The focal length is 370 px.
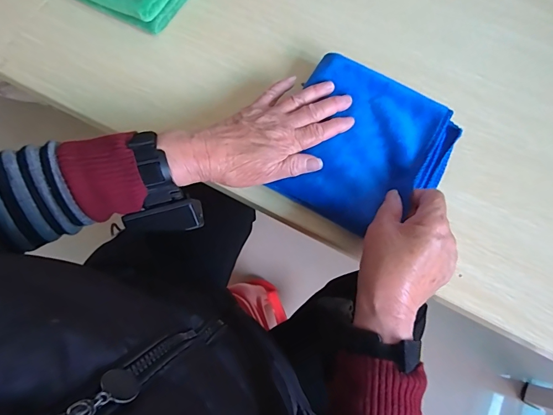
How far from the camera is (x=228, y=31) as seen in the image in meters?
0.46

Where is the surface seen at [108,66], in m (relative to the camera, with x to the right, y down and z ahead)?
(-0.199, -0.168, 0.442)

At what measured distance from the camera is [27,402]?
0.14 metres

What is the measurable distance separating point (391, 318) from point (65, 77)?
0.44 m

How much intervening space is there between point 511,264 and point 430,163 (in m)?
0.13

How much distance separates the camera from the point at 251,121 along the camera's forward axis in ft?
1.18

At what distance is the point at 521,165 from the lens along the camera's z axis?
40.7 cm

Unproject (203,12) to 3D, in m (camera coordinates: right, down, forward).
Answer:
(-0.092, -0.246, 0.466)

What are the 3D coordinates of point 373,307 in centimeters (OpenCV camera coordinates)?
(7.3, 7.5, 27.4)

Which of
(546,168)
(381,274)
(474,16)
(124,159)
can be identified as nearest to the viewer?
(381,274)

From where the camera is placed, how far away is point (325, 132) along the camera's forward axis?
1.201ft

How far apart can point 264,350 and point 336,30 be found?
0.40 metres

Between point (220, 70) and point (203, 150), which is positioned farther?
point (220, 70)

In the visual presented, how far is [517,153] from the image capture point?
411 millimetres

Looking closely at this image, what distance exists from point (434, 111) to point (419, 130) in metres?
0.03

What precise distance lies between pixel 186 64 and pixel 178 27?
6.1 centimetres

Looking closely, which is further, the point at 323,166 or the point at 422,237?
the point at 323,166

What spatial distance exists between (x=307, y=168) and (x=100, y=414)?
0.26 meters

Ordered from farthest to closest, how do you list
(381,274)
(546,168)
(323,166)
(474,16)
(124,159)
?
(474,16) → (546,168) → (323,166) → (124,159) → (381,274)

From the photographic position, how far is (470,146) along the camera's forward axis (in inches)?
16.10

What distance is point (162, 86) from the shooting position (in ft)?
1.41

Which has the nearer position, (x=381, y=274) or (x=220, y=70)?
(x=381, y=274)

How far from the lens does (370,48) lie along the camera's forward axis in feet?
1.54
